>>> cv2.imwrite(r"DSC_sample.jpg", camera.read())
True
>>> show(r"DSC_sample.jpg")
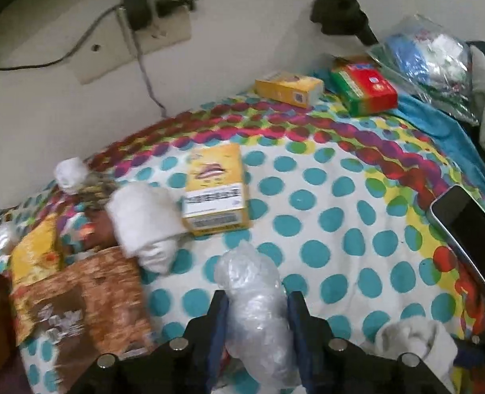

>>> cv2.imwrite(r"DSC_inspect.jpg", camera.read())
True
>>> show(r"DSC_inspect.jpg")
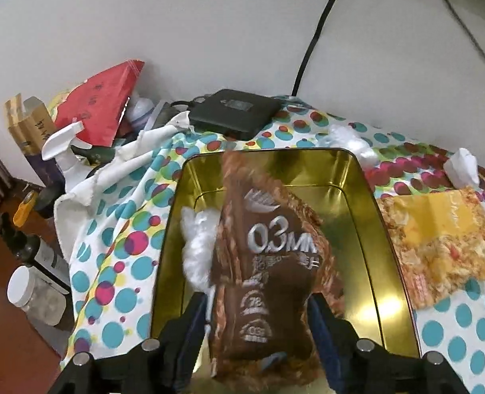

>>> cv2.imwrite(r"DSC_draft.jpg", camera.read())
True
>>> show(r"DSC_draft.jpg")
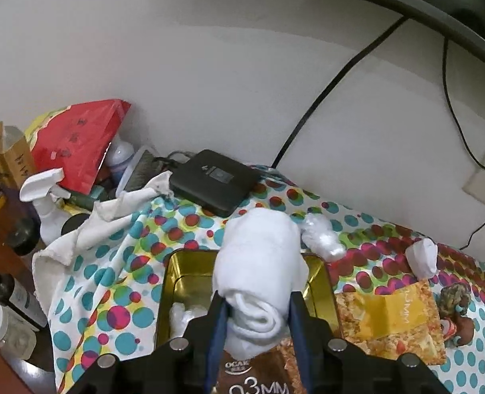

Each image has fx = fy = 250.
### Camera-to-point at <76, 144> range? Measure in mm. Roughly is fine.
341

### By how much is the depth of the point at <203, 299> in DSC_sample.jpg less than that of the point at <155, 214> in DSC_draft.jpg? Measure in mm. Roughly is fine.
135

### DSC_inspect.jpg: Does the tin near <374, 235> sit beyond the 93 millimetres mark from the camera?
Yes

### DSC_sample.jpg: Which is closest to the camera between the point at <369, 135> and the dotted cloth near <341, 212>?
dotted cloth near <341, 212>

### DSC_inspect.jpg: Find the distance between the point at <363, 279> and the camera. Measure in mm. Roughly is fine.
174

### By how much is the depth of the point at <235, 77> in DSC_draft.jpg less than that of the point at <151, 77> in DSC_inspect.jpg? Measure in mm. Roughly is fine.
98

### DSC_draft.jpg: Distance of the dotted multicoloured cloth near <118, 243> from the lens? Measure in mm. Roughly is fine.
297

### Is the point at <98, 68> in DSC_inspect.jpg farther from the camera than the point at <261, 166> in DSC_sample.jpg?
Yes

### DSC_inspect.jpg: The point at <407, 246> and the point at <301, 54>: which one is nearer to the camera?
point at <407, 246>

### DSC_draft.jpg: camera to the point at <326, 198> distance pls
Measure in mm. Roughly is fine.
383

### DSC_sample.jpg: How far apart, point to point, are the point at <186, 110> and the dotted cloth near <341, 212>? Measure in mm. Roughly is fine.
289

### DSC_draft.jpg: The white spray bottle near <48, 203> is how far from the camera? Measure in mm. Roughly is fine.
275

